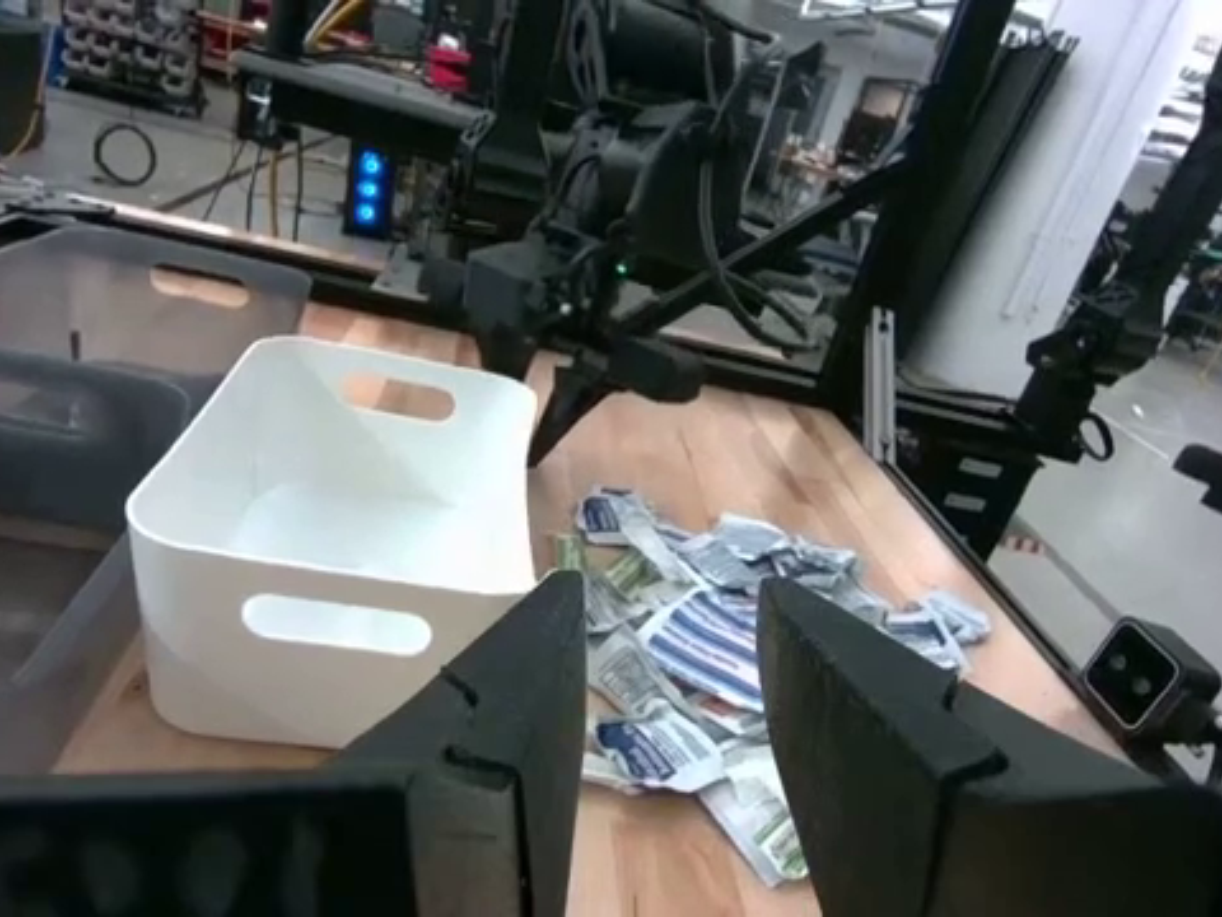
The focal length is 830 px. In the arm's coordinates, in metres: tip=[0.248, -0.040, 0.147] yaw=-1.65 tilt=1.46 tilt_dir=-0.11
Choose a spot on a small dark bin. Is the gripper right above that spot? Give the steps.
Small dark bin: at (14, 429)
Spot straight below the gripper: below the picture
Offset right in the picture ≈ -0.240 m
Offset up in the picture ≈ 0.234 m
Picture right, in the arm's axes = (cos(yaw), sin(yaw)) = (cos(-1.65), sin(-1.65)) = (-0.079, -0.997)
Picture up, in the arm's axes = (-sin(yaw), cos(yaw)) = (0.997, -0.079)
Move = offset right × picture right + offset up × picture up = -0.240 × (-0.079, -0.997) + 0.234 × (0.997, -0.079) = (0.252, 0.221) m
Goal = tip + move = (0.248, -0.040) + (0.252, 0.221) = (0.500, 0.181) m
Distance to move = √(0.252² + 0.221²) = 0.335 m
Lined up (within 0.02 m)? 0.335 ≥ 0.02, so no
